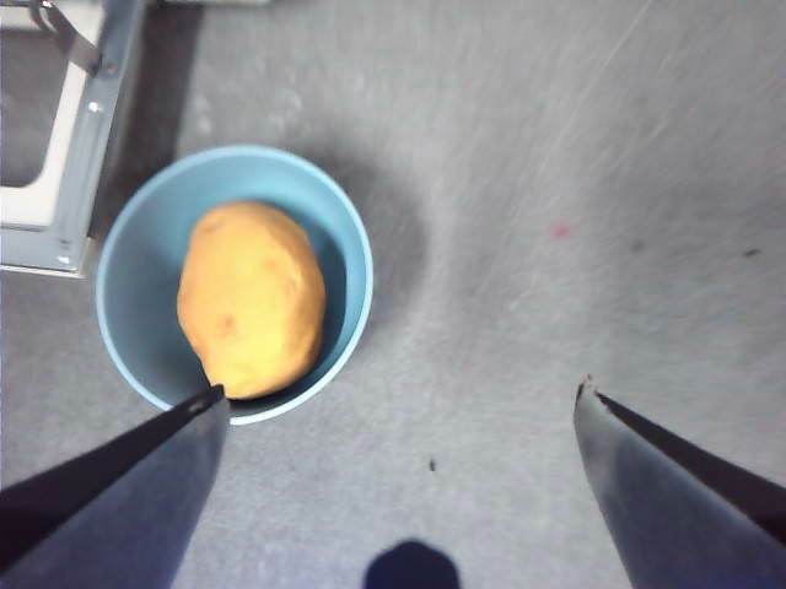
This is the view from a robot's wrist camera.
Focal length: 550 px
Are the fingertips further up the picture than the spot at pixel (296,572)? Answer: Yes
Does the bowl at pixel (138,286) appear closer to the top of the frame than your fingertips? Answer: Yes
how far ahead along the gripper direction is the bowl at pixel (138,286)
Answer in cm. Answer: 12.9 centimeters
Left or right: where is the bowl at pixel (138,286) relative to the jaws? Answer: Left
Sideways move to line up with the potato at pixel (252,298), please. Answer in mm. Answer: Left 63 millimeters
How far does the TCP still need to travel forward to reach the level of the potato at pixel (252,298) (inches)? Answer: 4.0 inches
